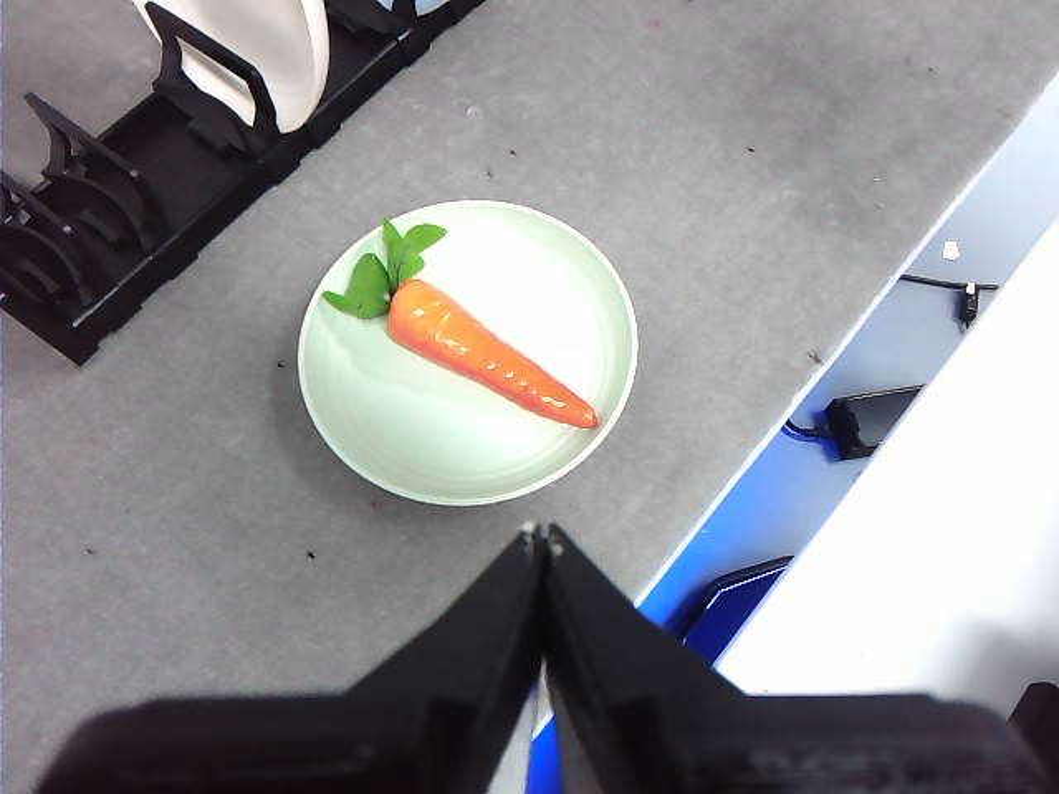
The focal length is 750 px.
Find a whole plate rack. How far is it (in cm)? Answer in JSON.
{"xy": [129, 199], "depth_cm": 48.9}
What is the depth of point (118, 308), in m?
0.474
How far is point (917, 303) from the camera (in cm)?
139.4
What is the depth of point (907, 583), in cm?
39.2
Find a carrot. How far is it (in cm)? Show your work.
Position in the image: (432, 323)
Edges: (391, 301), (595, 411)
Apparent span = √((595 − 391)² + (411 − 301)²) = 232 px
True span ≈ 14.0 cm
Depth = focal length × true span ÷ apparent span = 750 × 14.0 ÷ 232 = 45.3 cm
